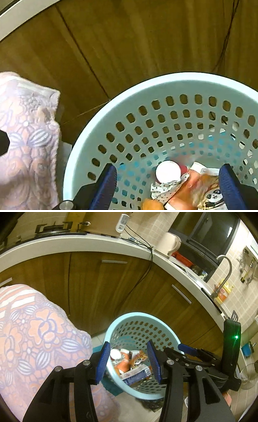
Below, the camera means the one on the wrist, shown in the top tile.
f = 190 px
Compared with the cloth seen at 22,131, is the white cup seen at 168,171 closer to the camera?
No.
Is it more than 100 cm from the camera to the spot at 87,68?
No.
